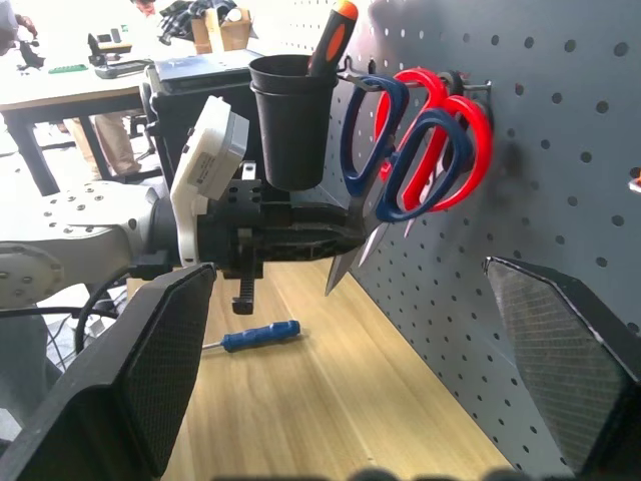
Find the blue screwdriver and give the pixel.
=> (x=260, y=336)
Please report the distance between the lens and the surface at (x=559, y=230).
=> 227mm
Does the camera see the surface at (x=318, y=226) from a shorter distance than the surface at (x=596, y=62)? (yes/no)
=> no
